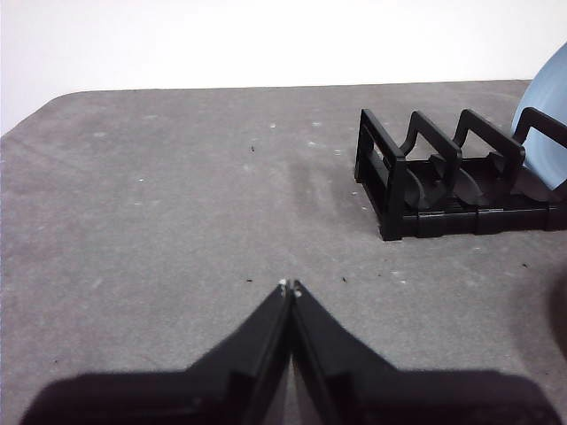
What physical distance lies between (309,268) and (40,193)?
0.301 metres

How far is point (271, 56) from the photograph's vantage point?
718 millimetres

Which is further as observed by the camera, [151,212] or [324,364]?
[151,212]

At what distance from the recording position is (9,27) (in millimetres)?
661

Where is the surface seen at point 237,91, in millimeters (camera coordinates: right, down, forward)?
(-94, -217, 718)

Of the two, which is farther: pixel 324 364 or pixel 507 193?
pixel 507 193

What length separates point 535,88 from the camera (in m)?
0.455

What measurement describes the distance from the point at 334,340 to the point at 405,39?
738 millimetres

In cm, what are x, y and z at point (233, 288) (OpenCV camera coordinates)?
(-4.3, 5.7, 30.2)

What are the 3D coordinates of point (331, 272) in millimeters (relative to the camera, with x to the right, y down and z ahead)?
(33, 47, 317)

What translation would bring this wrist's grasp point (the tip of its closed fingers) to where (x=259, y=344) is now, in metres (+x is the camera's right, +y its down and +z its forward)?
(-0.008, -0.001, -0.035)

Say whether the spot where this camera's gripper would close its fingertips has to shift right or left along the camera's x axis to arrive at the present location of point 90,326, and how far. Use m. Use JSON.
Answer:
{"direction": "left", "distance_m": 0.135}

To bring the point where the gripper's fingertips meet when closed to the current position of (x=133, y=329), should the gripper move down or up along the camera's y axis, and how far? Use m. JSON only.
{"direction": "down", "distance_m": 0.048}

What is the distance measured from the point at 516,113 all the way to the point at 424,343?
331 mm

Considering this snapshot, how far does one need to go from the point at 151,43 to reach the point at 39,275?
1.676ft

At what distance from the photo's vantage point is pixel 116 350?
0.839ft

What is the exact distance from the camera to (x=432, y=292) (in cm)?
29.8

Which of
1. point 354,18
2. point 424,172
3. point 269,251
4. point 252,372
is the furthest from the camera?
point 354,18

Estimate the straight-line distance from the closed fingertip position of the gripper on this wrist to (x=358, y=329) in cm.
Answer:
16.0

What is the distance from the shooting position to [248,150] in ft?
1.671

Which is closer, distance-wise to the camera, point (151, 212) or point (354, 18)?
point (151, 212)

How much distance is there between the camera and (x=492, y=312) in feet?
0.923

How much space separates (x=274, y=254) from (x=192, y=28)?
51.6cm

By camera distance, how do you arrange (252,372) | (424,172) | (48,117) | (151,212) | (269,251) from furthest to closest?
(48,117) > (424,172) > (151,212) > (269,251) > (252,372)

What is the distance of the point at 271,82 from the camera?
74.4cm

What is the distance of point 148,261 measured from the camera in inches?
12.93

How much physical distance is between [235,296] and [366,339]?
0.322 feet
